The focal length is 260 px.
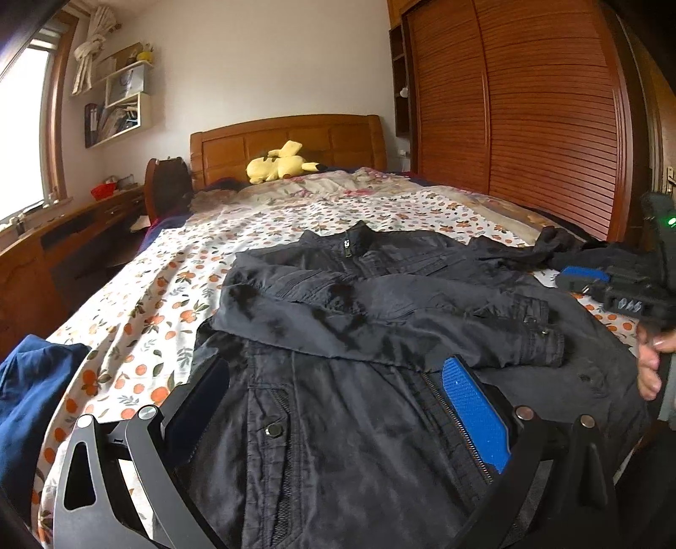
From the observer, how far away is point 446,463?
0.148 meters

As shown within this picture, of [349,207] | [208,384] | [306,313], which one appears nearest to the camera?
[208,384]

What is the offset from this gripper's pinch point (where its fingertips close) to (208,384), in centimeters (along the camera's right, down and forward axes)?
(-5.0, 0.5, -4.3)

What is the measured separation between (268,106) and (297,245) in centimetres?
168.6

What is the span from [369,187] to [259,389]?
1409 mm

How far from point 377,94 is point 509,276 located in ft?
6.829

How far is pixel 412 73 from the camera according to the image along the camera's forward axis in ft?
4.284

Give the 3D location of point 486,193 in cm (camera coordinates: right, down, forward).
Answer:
(73.6, -44.8, 107.2)

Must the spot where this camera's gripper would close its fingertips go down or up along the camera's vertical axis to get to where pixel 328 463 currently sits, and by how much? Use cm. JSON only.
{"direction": "down", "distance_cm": 10.5}

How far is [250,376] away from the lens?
0.267 meters

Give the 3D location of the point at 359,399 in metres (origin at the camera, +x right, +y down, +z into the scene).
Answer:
(0.021, 0.109, 0.229)

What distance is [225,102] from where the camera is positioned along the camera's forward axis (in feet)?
4.913

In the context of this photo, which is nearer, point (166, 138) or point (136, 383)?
point (136, 383)

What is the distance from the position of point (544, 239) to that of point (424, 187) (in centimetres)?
87.3

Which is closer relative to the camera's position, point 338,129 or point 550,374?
point 550,374

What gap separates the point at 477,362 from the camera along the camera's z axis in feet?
0.758

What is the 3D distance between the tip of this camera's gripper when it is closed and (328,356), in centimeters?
15.9

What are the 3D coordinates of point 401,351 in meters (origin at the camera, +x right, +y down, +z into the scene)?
(0.069, 0.073, 0.268)

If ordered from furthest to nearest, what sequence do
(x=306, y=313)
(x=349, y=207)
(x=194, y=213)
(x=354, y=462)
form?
(x=194, y=213) → (x=349, y=207) → (x=306, y=313) → (x=354, y=462)

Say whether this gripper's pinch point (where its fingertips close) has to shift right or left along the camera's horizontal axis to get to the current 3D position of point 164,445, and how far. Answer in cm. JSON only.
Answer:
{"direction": "left", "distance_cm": 5.2}

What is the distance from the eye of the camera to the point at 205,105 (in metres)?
1.463

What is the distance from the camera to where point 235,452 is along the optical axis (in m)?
0.179

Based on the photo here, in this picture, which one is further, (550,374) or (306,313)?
(306,313)

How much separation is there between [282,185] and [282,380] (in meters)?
1.453

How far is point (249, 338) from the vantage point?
0.312m

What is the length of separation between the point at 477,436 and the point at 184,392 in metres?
0.106

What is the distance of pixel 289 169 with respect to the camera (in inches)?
61.95
